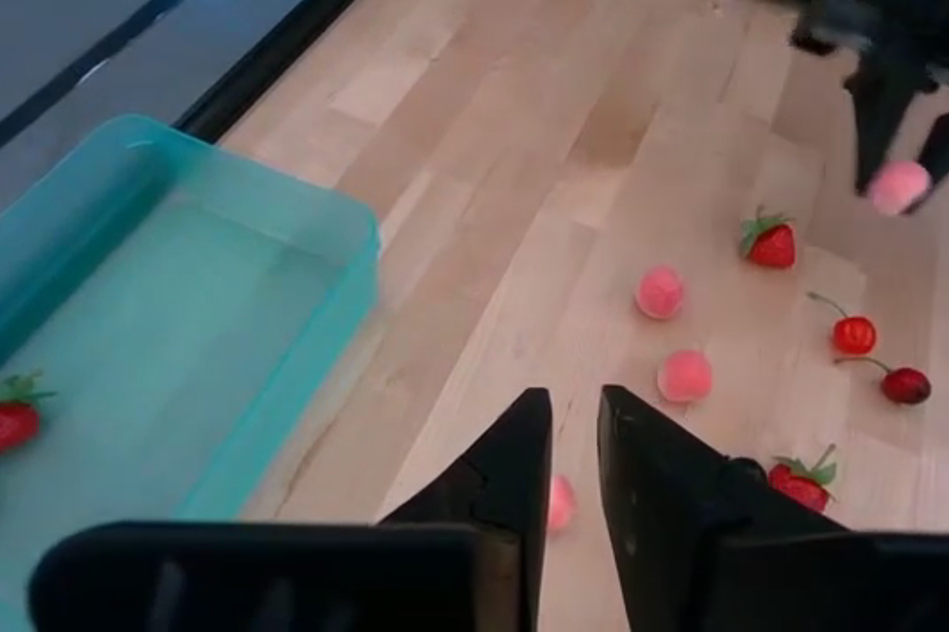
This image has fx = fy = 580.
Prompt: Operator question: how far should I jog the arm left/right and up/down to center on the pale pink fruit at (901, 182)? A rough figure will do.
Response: Right 22 cm; up 1 cm

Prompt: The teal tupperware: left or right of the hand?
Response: Left

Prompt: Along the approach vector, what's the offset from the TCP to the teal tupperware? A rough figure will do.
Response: Approx. 26 cm

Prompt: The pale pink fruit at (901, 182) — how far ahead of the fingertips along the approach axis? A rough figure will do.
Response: Approx. 26 cm

